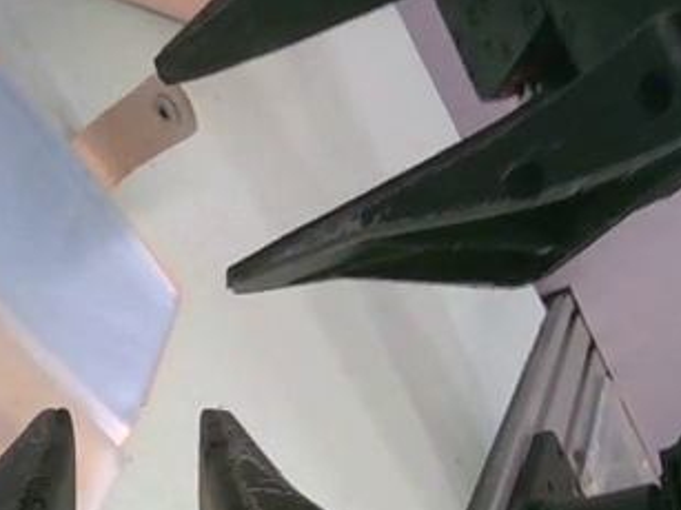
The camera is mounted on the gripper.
How far does the spot at pixel column 486, row 373 lie from the point of view of this shot? Answer in inches. Round it. Return JSON. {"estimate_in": 22}
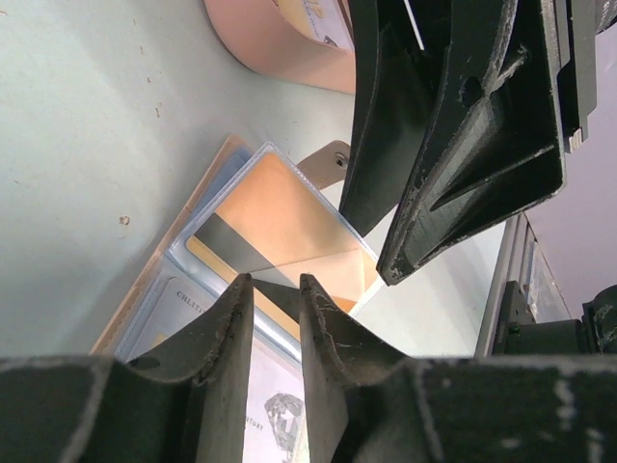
How far does the spot at pixel column 449, row 98 lie from the point of view of this shot? Answer in inches. Round it. Return JSON. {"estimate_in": 6}
